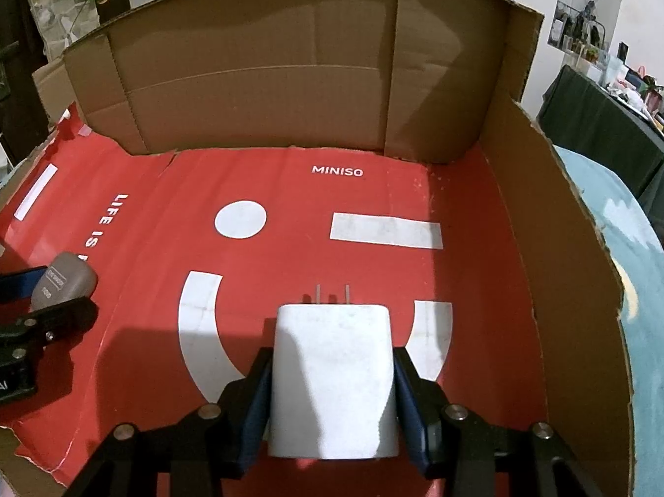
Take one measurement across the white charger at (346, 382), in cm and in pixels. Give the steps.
Real span ≈ 4.1 cm
Edge pixels: (272, 382), (393, 382)
Apparent span = 393 − 272 = 121 px
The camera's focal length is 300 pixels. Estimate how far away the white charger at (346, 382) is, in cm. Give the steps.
Distance = focal length × real span / apparent span = 300 × 4.1 / 121 = 10.2 cm
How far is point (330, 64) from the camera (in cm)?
15.7
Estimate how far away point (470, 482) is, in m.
0.05
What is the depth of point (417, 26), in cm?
12.4
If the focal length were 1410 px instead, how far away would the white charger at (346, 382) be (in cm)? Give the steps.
Distance = focal length × real span / apparent span = 1410 × 4.1 / 121 = 47.8 cm
